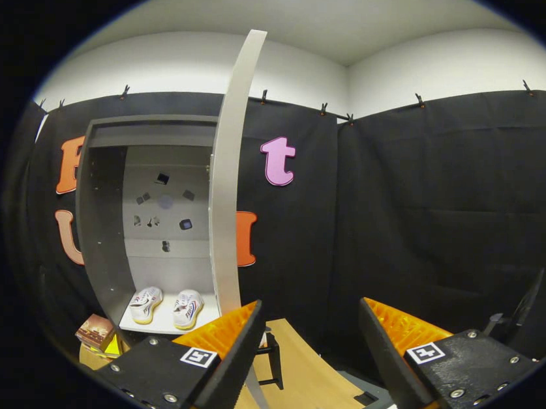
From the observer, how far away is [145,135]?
38.7cm

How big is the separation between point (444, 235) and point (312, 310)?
894 millimetres

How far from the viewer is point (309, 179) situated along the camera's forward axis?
1.102 meters

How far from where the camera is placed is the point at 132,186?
0.655 meters

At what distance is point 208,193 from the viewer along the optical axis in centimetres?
75.4

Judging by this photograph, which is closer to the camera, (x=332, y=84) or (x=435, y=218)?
(x=435, y=218)

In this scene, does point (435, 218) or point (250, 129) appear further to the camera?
point (250, 129)

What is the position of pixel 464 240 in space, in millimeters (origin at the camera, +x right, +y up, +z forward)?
(679, -144, 531)

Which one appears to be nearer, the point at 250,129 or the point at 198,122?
the point at 198,122

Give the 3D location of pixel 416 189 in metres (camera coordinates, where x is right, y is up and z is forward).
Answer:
(0.583, 0.078, 0.735)

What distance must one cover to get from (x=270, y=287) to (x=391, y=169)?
908 mm

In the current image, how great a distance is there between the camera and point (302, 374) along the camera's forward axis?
1.804ft

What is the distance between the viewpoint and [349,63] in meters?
1.235

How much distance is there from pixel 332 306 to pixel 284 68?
5.697 feet

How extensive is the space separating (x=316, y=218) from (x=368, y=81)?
110.7cm

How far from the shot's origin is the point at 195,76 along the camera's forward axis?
0.872m

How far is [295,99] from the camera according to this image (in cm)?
111.4
